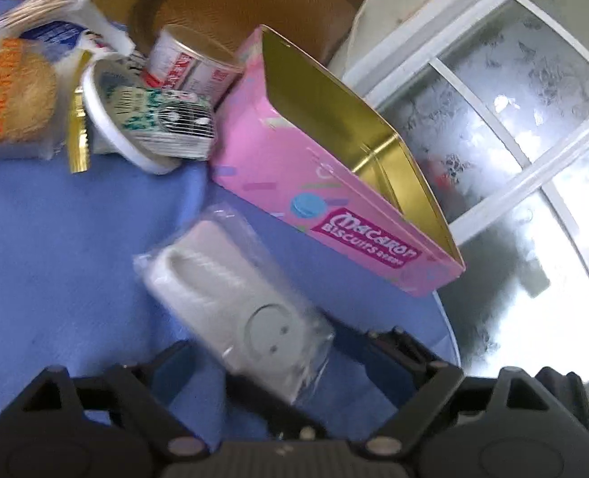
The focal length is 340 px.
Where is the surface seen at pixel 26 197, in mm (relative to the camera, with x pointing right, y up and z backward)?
(-131, 24, -125)

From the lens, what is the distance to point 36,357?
3.69 inches

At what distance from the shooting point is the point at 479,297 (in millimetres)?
505

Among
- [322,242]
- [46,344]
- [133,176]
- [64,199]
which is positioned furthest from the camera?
[322,242]

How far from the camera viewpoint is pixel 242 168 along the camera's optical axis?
0.23m

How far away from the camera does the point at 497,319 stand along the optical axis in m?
0.48

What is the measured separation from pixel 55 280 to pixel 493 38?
77.1 centimetres

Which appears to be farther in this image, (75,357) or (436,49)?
(436,49)

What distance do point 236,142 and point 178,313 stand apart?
12.5 centimetres

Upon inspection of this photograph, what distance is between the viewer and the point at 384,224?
0.898ft

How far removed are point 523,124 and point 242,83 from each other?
513 mm

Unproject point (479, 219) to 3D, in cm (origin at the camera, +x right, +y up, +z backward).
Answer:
(30.6, 3.7, -49.4)

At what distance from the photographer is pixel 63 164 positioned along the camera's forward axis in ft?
0.50

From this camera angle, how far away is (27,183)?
129mm

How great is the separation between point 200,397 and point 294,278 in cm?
11.8

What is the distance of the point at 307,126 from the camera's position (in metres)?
0.45

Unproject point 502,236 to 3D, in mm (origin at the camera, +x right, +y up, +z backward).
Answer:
(347, 11, -483)

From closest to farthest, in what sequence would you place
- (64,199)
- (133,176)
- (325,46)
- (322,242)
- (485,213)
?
(64,199)
(133,176)
(322,242)
(485,213)
(325,46)

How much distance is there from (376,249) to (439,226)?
16.5cm

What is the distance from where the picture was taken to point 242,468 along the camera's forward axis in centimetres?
4.9

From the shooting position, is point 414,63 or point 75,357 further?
point 414,63

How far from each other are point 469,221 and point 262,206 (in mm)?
402

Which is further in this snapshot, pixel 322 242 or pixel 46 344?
pixel 322 242
